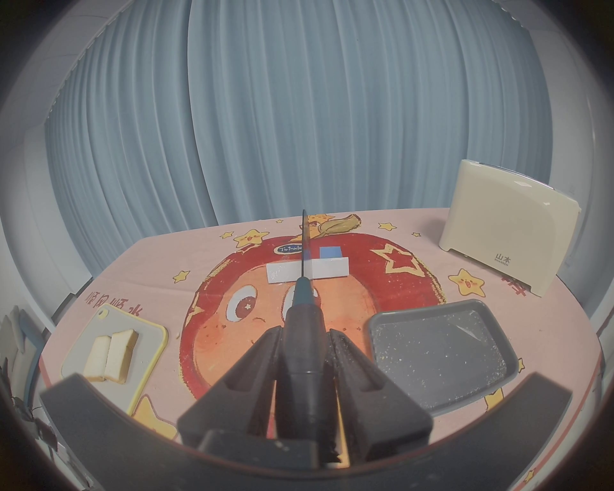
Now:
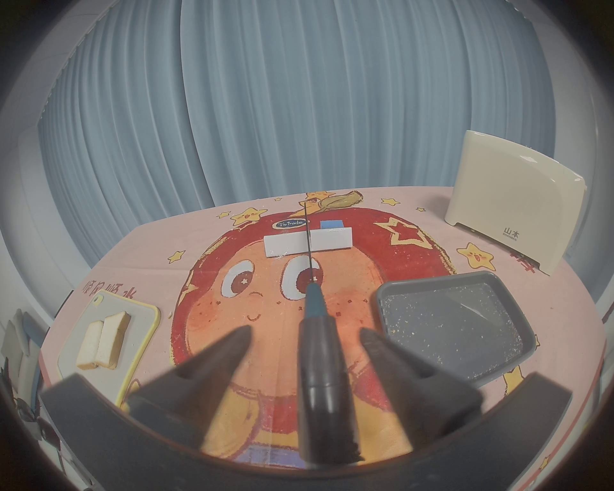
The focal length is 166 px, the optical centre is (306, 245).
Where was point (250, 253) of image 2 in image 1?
[253, 278]
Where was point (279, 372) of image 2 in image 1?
hidden
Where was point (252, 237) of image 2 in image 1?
[255, 262]
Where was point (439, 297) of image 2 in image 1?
[427, 325]
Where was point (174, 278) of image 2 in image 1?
[180, 299]
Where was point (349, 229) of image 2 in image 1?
[346, 257]
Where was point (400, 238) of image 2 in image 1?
[394, 266]
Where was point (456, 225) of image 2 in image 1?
[449, 251]
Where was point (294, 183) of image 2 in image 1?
[295, 201]
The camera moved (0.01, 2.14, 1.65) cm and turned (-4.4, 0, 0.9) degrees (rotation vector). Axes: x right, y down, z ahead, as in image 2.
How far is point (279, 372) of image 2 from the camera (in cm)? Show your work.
Same point in image 1: hidden, so can't triangulate
Depth by eye: about 10.7 cm
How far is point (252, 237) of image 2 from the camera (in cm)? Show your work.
Same point in image 1: (255, 262)
Lens distortion: small
Corrected for the turn = (255, 262) rotated by (4.4, 0, -0.9) degrees = (255, 250)
Shift in y = 250 - 237 = 13 px
Pixels from centre = 250 - 245 = 5 px
Depth = (focal length * move down - pixels from centre * move ahead) / shift = (166 * 2.14 - 5 * 1.65) / 13 = (355.24 - 8.25) / 13 = 346.99 / 13 = 26.7 cm
